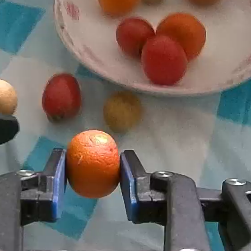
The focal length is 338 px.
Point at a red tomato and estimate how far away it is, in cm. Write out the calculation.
Pixel: (60, 96)
Edge pixels: (56, 74), (65, 120)
Size in pixels = √((65 - 56)² + (120 - 74)²) = 47 px
True size ≈ 3.2 cm
Distance = focal length · true size / size in pixels = 338 · 3.2 / 47 = 23.0 cm
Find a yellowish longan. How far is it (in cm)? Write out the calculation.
Pixel: (123, 111)
Edge pixels: (103, 118), (142, 105)
Size in pixels = √((142 - 103)² + (118 - 105)²) = 41 px
True size ≈ 2.7 cm
Distance = focal length · true size / size in pixels = 338 · 2.7 / 41 = 22.3 cm
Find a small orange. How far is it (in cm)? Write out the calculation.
Pixel: (92, 164)
Edge pixels: (92, 129), (92, 198)
Size in pixels = 198 - 129 = 69 px
True size ≈ 2.9 cm
Distance = focal length · true size / size in pixels = 338 · 2.9 / 69 = 14.2 cm
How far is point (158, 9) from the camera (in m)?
0.279
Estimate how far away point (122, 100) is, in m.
0.219
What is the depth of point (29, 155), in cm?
22.2
